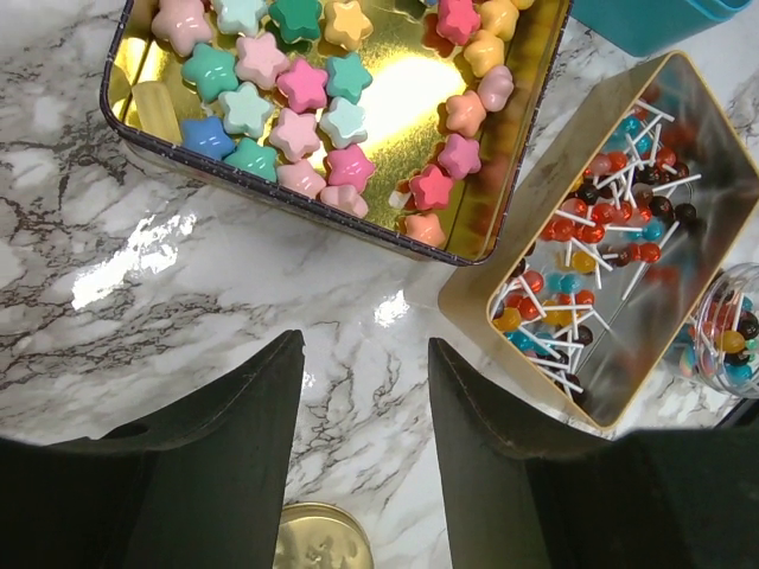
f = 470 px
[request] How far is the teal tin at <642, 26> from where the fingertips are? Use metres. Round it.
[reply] I'd put it at 0.27m.
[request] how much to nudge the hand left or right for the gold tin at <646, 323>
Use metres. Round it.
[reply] 0.18m to the right to line up with the gold tin at <646, 323>.
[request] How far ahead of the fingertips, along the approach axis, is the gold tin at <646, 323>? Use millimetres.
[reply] Estimated 96mm.
